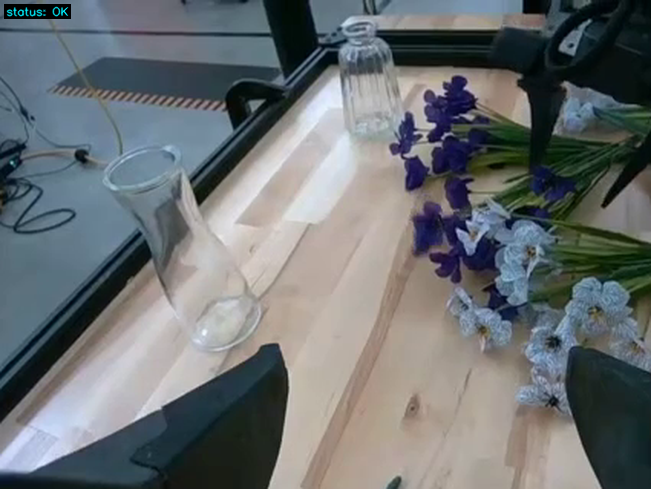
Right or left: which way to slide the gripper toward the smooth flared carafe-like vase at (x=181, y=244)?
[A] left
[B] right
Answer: A
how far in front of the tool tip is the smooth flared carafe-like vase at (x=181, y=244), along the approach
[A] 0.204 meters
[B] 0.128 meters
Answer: A
